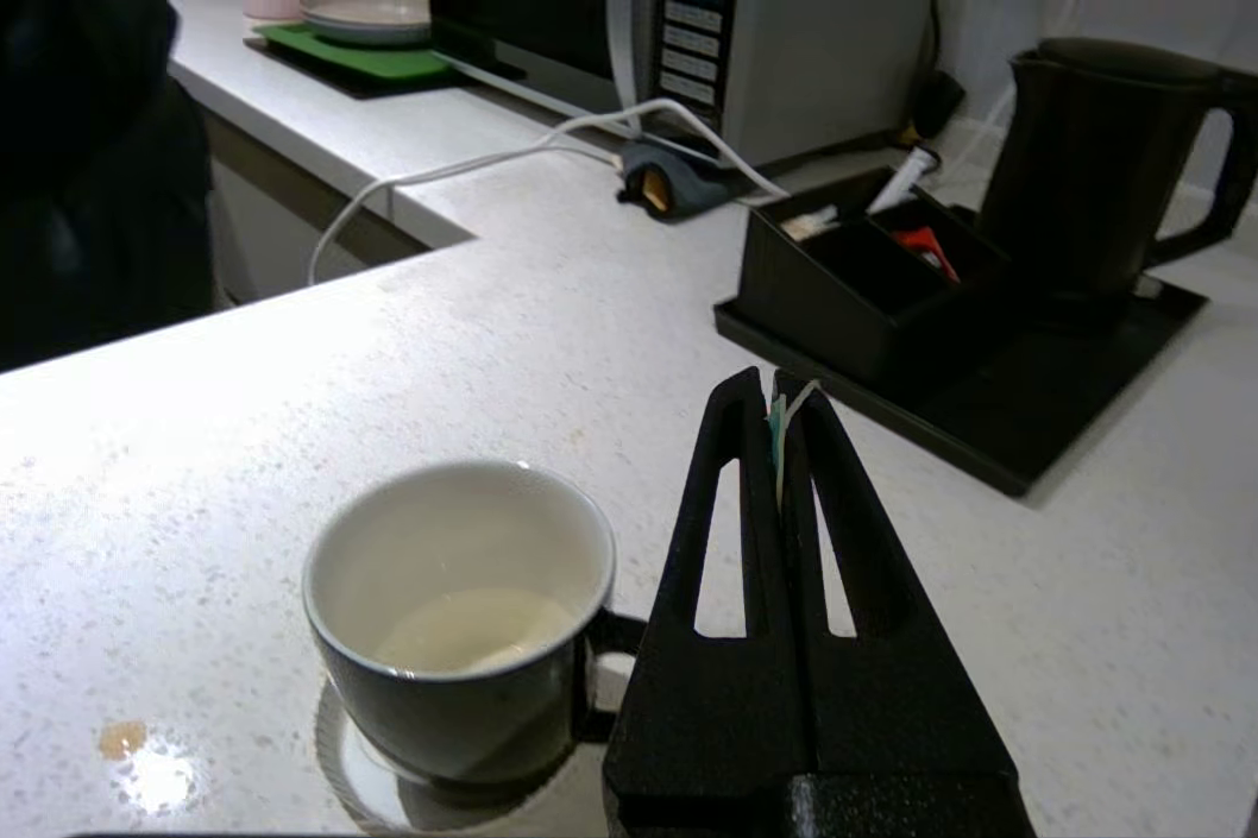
far object the cup @ x=458, y=572 vs the matte black jug kettle @ x=1119, y=99:
The matte black jug kettle
the matte black jug kettle @ x=1119, y=99 width, estimated:
18 cm
the matte black jug kettle @ x=1119, y=99 ↔ the cup @ x=458, y=572 distance:
49 cm
